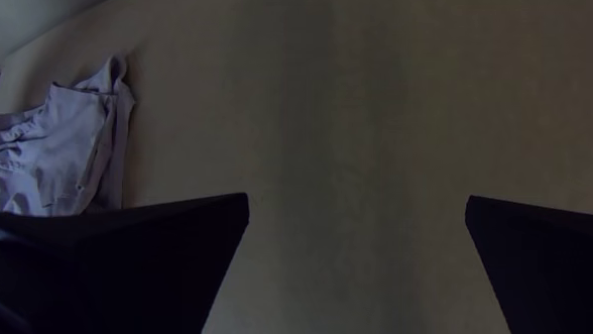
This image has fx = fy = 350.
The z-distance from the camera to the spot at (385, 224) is 26.9 centimetres.
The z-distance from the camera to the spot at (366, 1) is 31.5 centimetres.
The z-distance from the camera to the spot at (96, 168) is 35.8 centimetres.
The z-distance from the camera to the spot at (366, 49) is 30.4 centimetres.
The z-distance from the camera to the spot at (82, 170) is 39.8 centimetres.
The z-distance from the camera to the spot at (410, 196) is 26.7 centimetres.
